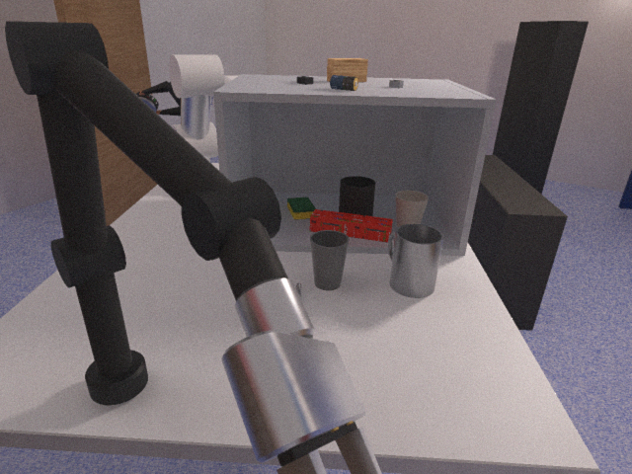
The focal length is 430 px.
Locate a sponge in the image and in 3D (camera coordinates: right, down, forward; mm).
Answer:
[300, 207], at (-37, -71, 1043)

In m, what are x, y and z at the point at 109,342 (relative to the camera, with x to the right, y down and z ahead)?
(-0.249, 0.126, 0.517)

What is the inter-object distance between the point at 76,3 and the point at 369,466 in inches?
100.70

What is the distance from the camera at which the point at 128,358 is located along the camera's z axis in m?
0.549

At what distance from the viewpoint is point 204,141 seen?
3.784ft

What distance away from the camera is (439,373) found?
0.607m

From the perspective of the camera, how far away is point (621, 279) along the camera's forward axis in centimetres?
226.7

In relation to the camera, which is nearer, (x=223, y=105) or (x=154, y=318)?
(x=154, y=318)

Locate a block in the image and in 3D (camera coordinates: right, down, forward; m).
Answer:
(348, 68), at (0.071, -0.372, 0.951)

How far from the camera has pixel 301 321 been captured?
11.58 inches

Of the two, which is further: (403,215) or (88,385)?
(403,215)

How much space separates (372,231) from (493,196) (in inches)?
42.23

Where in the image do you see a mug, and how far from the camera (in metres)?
(415, 260), 0.744 metres

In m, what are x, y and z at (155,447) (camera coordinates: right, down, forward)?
(-0.188, 0.247, 0.503)

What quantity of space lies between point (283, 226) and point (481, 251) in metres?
1.215

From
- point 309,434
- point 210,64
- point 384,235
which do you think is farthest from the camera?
point 210,64

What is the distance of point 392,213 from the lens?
1087 mm

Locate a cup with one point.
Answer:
[328,258]

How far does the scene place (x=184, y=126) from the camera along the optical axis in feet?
3.681

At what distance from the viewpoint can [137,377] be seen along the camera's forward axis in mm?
547

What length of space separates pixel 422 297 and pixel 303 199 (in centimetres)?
43.5
